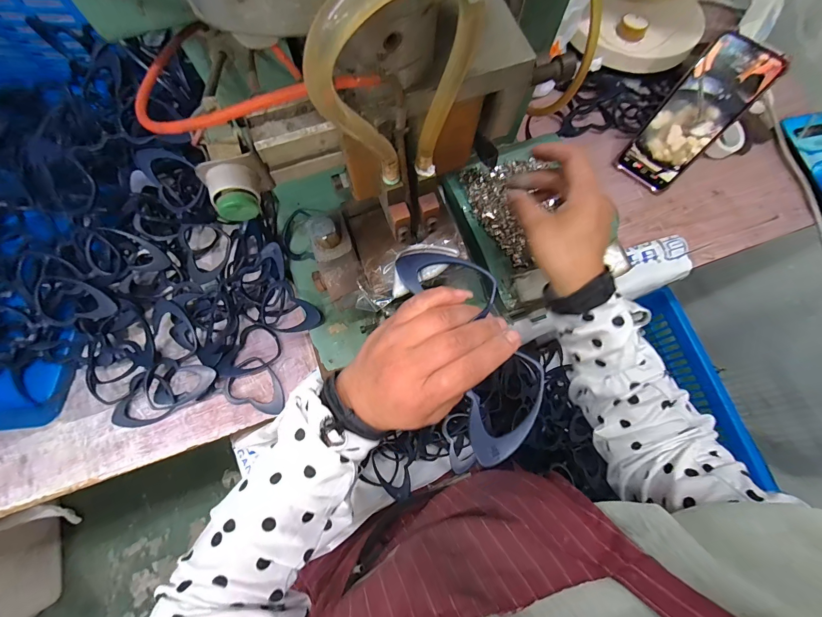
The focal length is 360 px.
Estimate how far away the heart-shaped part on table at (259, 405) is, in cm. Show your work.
Opposite edges: (221, 391), (284, 391)
Real span across the view ≈ 7.3 cm
Apparent span = 284 − 221 = 63 px
Distance from the camera = focal length × real span / apparent span = 360 × 7.3 / 63 = 41.7 cm
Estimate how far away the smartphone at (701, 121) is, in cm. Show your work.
Opposite edges: (630, 175), (761, 44)
Real span across the view ≈ 22.4 cm
Apparent span = √((761 − 630)² + (175 − 44)²) = 185 px
Distance from the camera = focal length × real span / apparent span = 360 × 22.4 / 185 = 43.6 cm
